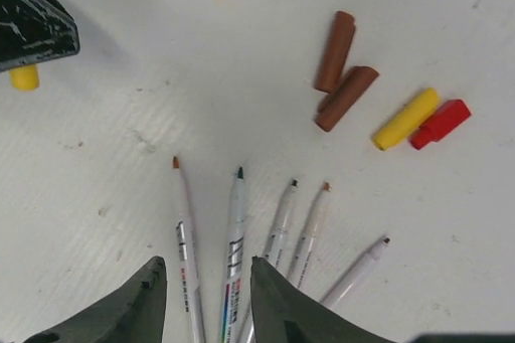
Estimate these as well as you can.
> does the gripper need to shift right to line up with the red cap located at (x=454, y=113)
yes
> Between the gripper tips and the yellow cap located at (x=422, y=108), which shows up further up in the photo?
In the photo, the yellow cap located at (x=422, y=108) appears further up.
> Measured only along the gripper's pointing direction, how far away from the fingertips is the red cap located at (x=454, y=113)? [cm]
I'd say 11 cm.
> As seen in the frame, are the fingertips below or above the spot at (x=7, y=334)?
In the frame, the fingertips are above the spot at (x=7, y=334).
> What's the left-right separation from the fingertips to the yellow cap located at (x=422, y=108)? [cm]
Approximately 12 cm to the right.
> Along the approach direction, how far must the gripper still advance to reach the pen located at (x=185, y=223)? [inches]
It's 3 in.
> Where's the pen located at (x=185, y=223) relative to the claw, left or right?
Pretty sure it's left.
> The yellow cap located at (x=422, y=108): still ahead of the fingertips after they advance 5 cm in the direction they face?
yes
